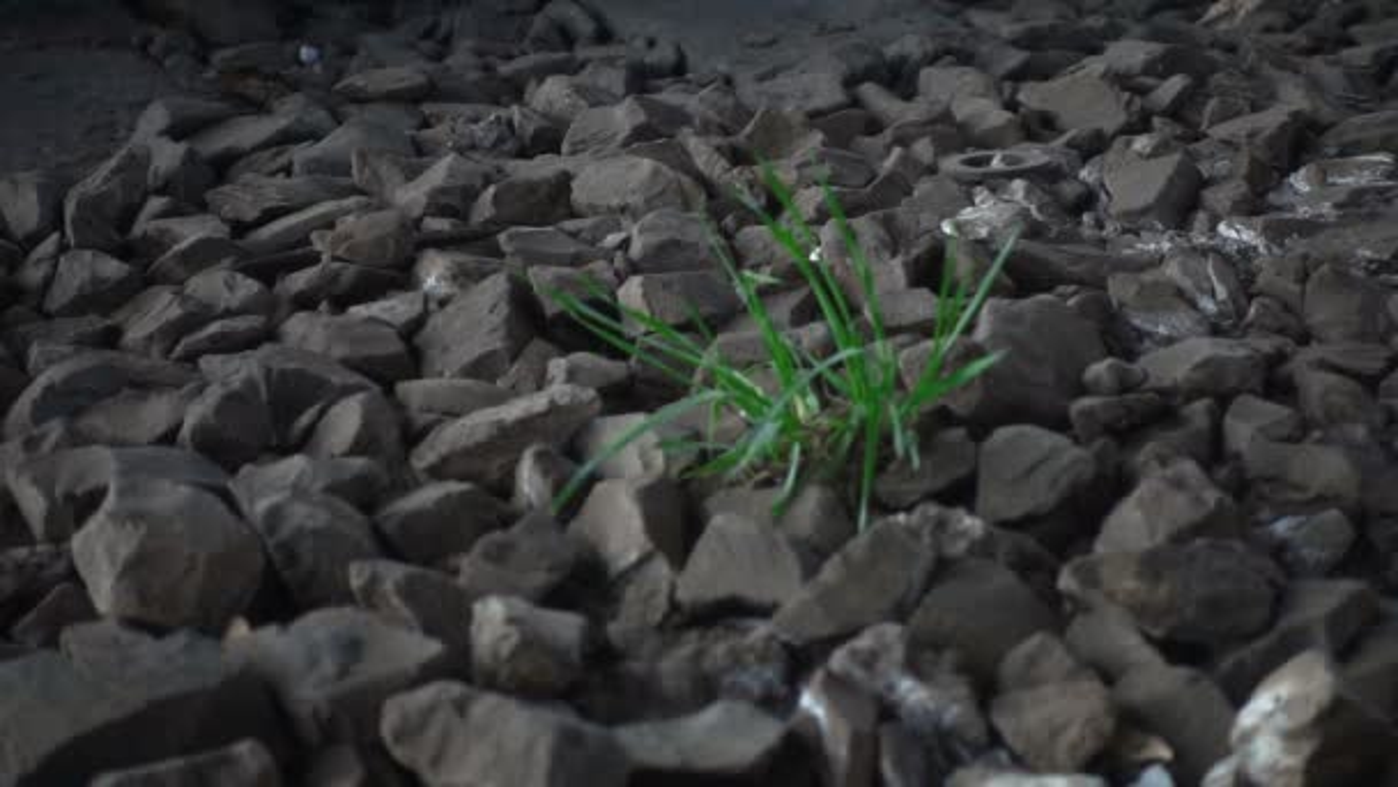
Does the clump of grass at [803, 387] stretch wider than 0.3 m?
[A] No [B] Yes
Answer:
A
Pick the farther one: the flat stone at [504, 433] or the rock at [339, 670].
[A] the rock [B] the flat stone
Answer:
B
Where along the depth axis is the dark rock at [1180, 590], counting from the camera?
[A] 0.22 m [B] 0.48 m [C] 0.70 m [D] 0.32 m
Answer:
C
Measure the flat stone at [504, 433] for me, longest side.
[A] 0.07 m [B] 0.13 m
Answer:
A
